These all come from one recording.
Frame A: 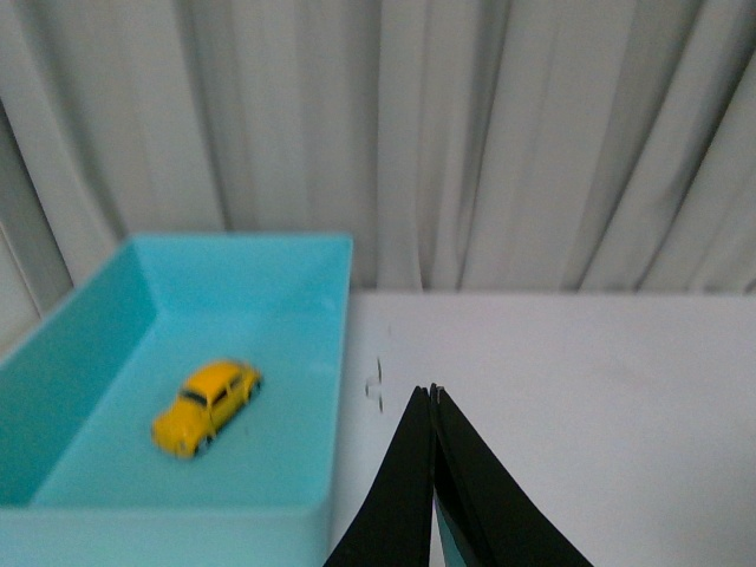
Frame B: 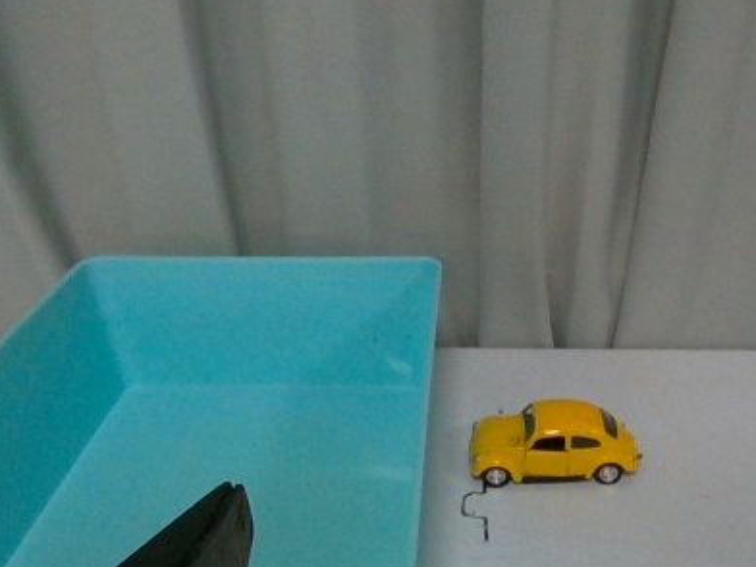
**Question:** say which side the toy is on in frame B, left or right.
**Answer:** Right

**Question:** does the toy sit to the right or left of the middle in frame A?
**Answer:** Left

